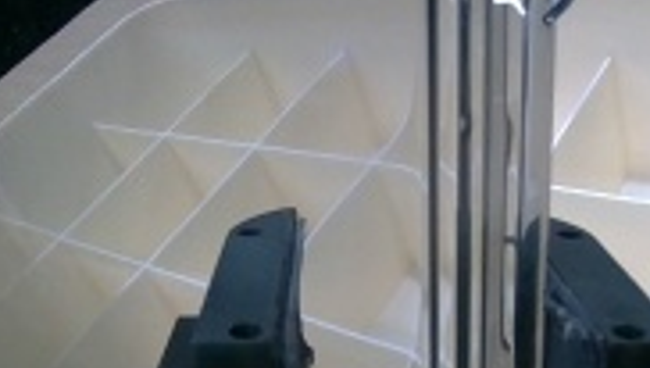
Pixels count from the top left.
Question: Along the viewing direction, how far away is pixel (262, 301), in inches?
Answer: About 3.1 in

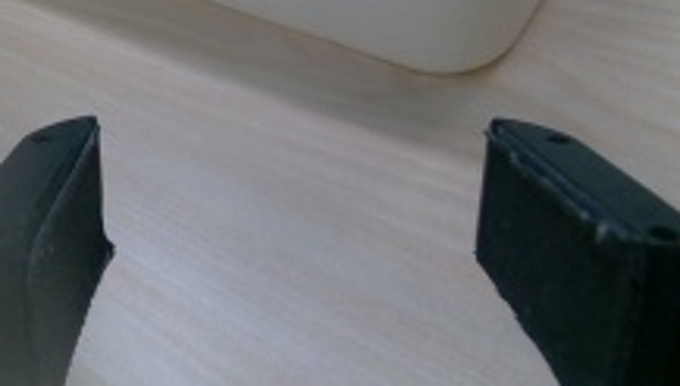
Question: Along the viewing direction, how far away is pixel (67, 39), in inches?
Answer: About 10.5 in

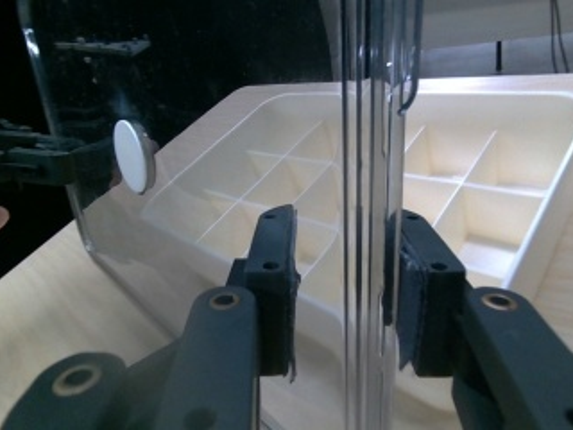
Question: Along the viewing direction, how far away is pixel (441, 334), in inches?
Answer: About 3.0 in

